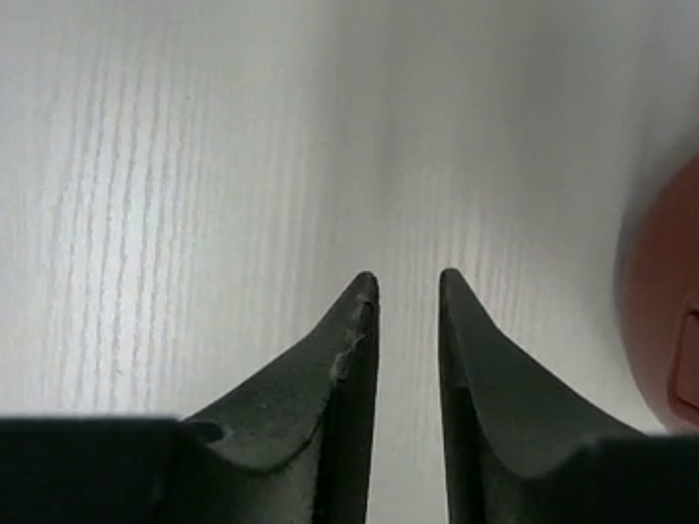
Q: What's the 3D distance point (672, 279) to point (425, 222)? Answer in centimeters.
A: About 8.7cm.
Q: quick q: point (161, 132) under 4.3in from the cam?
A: No.
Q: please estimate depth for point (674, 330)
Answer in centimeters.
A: About 24.4cm.
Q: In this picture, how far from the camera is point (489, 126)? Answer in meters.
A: About 0.268m.
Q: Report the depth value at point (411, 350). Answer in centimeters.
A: About 29.0cm.
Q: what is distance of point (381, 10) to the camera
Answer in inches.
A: About 10.0in.
